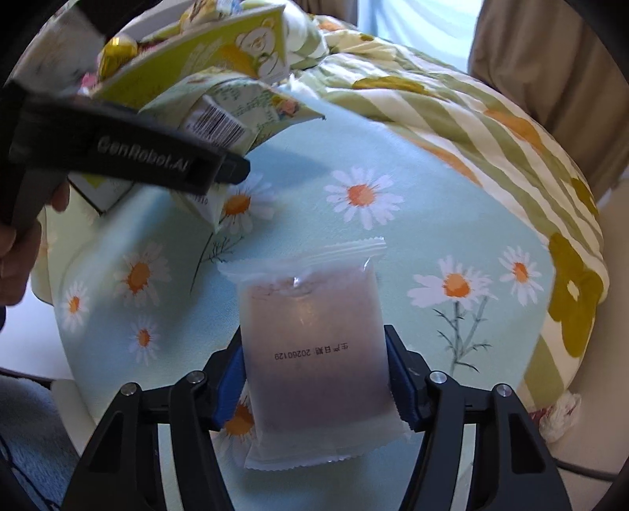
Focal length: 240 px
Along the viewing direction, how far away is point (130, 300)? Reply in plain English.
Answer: 0.151 m, roughly.
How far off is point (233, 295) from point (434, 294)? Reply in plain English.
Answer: roughly 0.131 m
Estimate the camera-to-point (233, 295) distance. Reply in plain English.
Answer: About 0.151 m.
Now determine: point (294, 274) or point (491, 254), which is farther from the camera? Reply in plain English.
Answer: Point (491, 254) is the more distant one.
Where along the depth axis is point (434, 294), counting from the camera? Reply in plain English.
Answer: Its depth is about 0.144 m.
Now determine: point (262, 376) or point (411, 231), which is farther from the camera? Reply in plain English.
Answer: Point (411, 231) lies farther out.
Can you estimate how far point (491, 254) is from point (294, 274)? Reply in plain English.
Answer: About 0.156 m, straight-line.
